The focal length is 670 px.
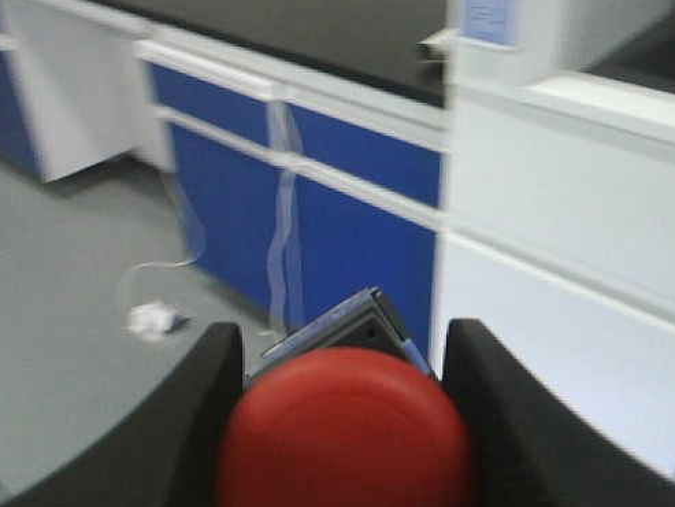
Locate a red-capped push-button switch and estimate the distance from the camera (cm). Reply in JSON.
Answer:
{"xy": [344, 452], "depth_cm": 9.6}

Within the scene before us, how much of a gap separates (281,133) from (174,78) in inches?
11.80

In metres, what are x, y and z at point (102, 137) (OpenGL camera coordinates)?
(-0.796, 0.392, -2.282)

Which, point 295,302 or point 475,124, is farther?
point 295,302

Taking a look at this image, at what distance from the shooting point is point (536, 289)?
93.5cm

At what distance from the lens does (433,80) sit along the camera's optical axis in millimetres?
1054

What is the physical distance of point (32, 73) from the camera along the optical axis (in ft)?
6.564

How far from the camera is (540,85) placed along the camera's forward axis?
76.7cm

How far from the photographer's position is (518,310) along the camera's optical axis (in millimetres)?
976

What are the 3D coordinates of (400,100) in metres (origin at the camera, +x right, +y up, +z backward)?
(0.100, 0.242, -1.057)

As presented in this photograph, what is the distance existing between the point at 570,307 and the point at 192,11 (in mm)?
960

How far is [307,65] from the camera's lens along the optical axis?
1149 mm

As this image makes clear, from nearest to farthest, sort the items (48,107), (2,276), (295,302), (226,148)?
(226,148) → (295,302) → (2,276) → (48,107)

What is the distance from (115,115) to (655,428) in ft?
6.328

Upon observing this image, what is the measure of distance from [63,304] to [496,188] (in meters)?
1.341

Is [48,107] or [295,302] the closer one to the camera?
[295,302]

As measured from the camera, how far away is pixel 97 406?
5.089 feet

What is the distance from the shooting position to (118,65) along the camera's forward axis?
2.218m
